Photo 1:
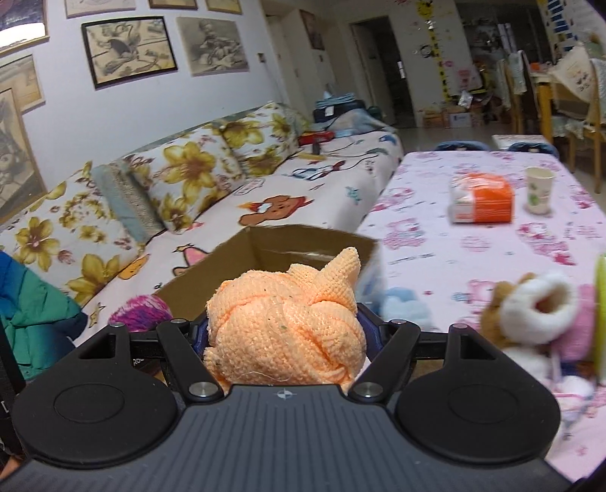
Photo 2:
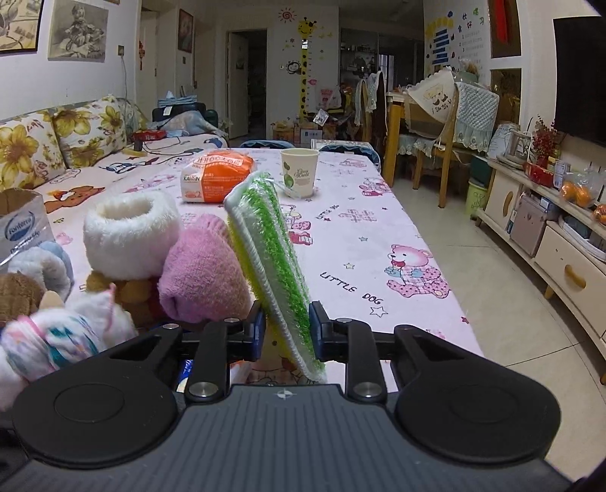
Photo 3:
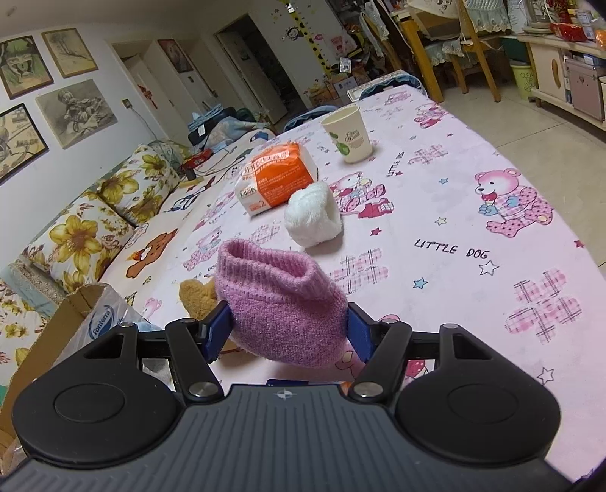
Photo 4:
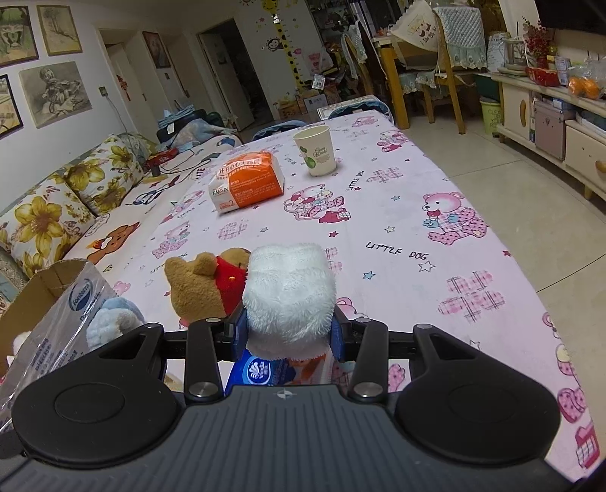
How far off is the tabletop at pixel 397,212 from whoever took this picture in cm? 29.3 centimetres
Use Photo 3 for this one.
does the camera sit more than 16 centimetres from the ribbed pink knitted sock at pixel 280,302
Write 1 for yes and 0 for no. 0
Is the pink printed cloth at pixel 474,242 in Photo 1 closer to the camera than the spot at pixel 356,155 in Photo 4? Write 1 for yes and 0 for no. 1
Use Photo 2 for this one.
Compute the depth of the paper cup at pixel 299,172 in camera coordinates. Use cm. 41.8 centimetres
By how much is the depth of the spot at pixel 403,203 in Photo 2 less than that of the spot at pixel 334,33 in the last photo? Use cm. 170.5 centimetres
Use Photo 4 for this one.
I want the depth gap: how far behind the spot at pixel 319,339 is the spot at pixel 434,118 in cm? 161.5 centimetres
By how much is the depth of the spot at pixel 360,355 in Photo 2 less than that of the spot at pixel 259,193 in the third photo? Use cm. 31.9 centimetres
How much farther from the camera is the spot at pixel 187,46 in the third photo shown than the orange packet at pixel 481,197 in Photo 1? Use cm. 236.5 centimetres
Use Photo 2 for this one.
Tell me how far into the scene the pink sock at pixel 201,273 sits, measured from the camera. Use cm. 13.8 centimetres
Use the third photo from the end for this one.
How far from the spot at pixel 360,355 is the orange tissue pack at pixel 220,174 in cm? 36.4 centimetres
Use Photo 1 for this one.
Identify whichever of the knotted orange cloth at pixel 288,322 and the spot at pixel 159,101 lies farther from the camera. the spot at pixel 159,101
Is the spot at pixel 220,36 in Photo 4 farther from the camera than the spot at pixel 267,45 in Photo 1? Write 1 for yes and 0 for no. 1
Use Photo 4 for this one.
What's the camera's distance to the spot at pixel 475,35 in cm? 96.6 centimetres
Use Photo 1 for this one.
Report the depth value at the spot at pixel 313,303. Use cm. 10.4 centimetres
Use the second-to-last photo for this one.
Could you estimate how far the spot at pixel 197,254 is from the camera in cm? 42.1 centimetres
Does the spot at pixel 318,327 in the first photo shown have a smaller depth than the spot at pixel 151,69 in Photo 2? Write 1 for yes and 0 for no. 1
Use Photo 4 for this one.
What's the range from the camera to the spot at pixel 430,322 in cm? 17.2 centimetres
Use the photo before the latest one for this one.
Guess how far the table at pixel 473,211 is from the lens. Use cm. 19.6 centimetres
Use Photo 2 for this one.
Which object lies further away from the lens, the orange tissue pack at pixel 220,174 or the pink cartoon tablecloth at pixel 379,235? the orange tissue pack
